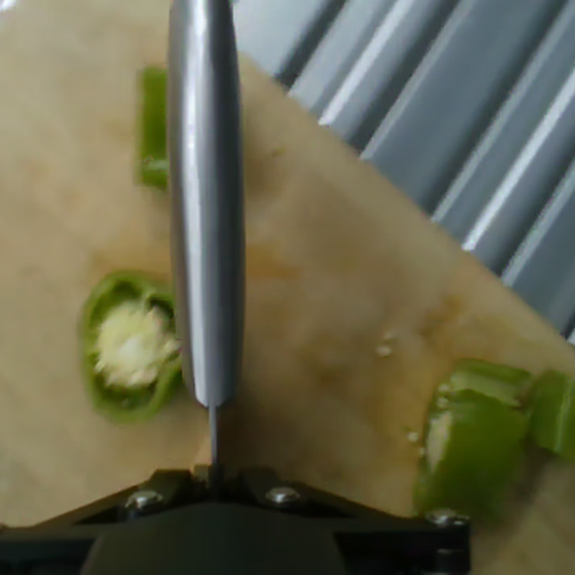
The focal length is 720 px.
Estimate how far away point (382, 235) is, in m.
0.276
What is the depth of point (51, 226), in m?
0.267
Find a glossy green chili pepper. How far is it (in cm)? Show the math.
Pixel: (126, 329)
Edges: (121, 271), (136, 421)
Apparent size = sqrt((136 - 121)^2 + (421 - 271)^2) = 151 px
Real size ≈ 5.5 cm
Distance from the camera = focal length * real size / apparent size = 720 * 5.5 / 151 = 26.2 cm
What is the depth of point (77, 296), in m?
0.267
